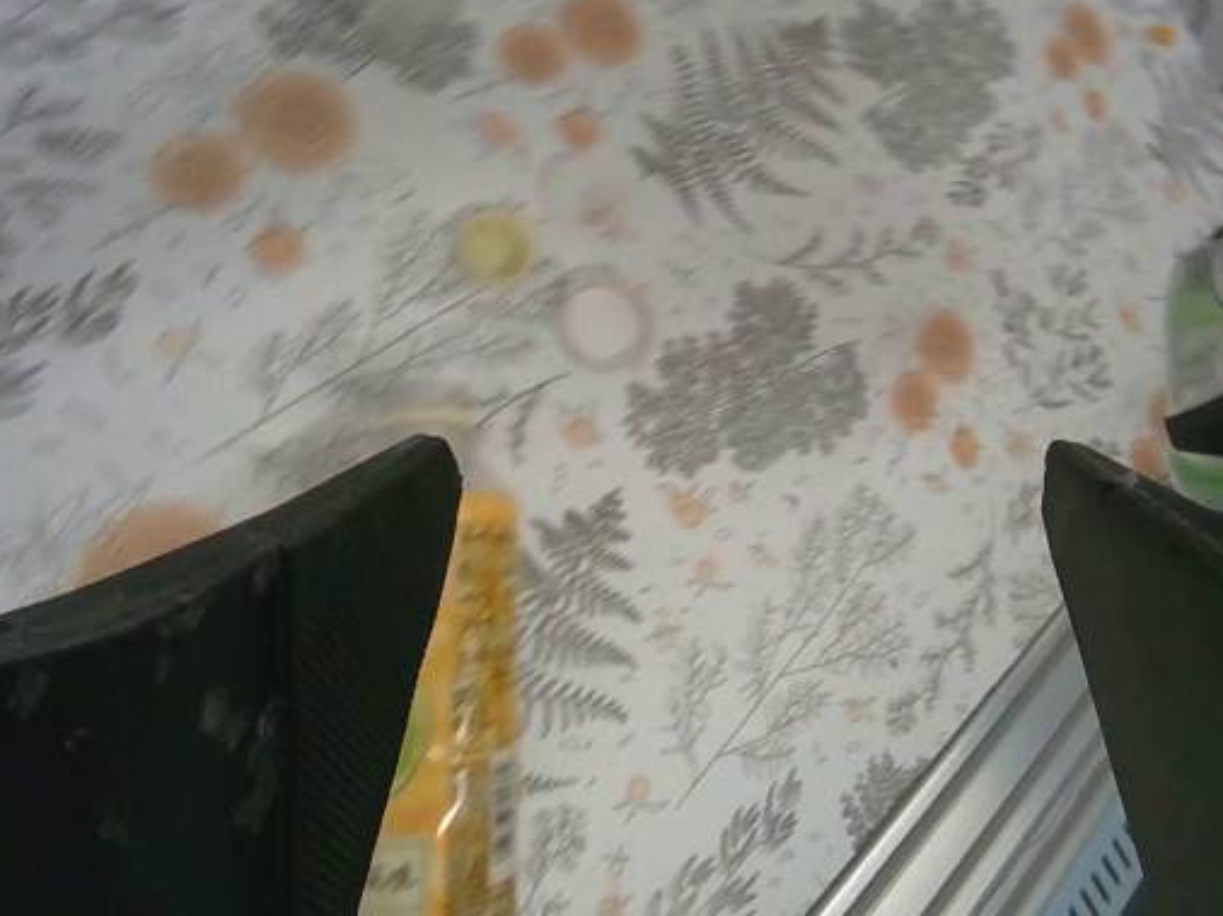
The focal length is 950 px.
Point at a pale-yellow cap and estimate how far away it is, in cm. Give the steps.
Location: (494, 247)
Opposite edges: (472, 218), (519, 276)
Span in pixels = sqrt((519 - 472)^2 + (276 - 218)^2) = 75 px
Real span: about 3.1 cm
Distance from the camera = focal length * real span / span in pixels = 950 * 3.1 / 75 = 39.3 cm
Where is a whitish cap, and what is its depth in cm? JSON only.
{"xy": [605, 320], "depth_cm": 40.8}
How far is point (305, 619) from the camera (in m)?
0.100
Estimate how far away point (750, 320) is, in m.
0.446
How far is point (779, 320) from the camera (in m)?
0.454
